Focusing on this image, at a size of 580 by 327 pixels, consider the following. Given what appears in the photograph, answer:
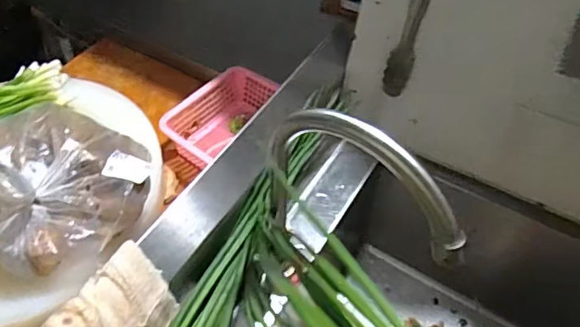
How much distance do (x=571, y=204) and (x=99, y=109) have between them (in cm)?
60.3

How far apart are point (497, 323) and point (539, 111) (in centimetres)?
34.0

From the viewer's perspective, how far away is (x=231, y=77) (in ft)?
2.741

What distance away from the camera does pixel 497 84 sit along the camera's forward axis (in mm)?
619

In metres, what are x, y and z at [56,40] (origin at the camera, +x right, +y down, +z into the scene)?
(-0.562, -0.294, 1.145)

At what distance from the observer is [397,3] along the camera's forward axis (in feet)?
1.904

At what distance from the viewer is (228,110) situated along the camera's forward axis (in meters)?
0.842

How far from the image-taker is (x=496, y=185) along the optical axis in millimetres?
671

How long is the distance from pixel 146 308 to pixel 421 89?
41.5 centimetres

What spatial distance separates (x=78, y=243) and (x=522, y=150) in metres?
0.511

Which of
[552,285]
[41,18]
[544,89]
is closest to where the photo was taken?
[544,89]

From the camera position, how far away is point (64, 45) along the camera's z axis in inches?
46.26

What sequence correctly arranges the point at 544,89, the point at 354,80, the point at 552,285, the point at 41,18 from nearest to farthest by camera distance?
the point at 544,89 → the point at 354,80 → the point at 552,285 → the point at 41,18

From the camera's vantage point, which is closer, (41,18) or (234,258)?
(234,258)

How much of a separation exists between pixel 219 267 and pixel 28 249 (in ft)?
0.666

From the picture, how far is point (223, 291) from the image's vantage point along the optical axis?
1.715 ft

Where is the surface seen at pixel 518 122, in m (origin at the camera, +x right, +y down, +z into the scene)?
(0.252, -0.049, 0.624)

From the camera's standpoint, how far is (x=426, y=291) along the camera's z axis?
0.816 meters

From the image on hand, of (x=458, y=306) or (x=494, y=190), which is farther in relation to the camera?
(x=458, y=306)

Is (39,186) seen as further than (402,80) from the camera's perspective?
No

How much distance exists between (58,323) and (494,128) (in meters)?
0.514

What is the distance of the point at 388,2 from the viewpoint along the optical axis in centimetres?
58.3

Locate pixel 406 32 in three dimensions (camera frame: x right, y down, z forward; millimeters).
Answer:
(128, -148, 593)
